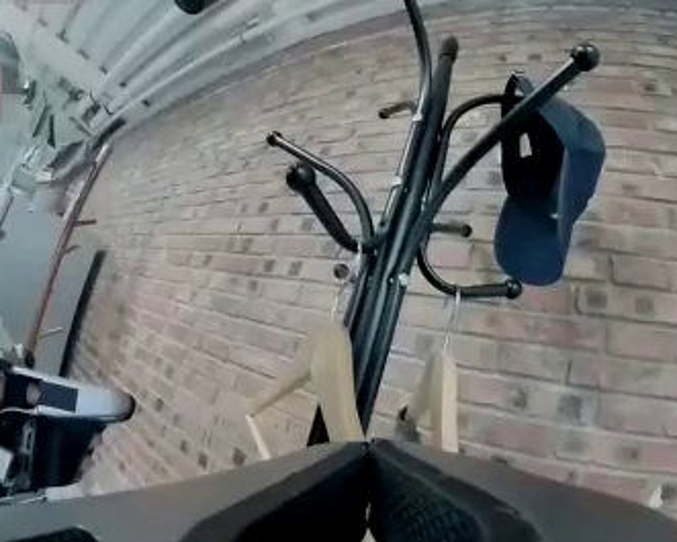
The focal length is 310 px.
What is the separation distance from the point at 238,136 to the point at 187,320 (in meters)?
0.74

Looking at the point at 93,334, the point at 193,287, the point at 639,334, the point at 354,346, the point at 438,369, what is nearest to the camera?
the point at 438,369

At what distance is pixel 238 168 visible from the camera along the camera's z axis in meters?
1.08

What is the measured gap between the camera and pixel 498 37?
2.386 ft

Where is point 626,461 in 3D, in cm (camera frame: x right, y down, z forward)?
(42.9, 28.6, 29.8)

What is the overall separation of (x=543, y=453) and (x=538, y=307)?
24.0 cm

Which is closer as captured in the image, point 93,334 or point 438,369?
point 438,369

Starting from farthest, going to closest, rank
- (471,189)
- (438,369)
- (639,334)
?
(471,189), (639,334), (438,369)

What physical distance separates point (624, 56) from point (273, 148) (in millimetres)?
1078

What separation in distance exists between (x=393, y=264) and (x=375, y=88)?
81.9 centimetres

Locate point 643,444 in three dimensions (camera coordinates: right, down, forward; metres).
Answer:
(0.456, 0.261, 0.294)

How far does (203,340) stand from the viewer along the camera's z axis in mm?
841

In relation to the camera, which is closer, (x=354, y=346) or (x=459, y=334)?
(x=354, y=346)

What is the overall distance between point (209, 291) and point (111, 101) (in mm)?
2266

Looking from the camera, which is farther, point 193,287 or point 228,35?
point 228,35

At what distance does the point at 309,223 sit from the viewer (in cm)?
79.0

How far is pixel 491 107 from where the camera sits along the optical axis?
0.65 m

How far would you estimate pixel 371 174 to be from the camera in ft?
2.46

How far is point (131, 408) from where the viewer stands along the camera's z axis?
22.8 cm

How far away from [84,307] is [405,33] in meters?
1.98

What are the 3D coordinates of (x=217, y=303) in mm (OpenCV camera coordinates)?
(-346, 91, 862)

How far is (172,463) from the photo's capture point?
2.450ft

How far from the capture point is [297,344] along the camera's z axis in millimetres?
674
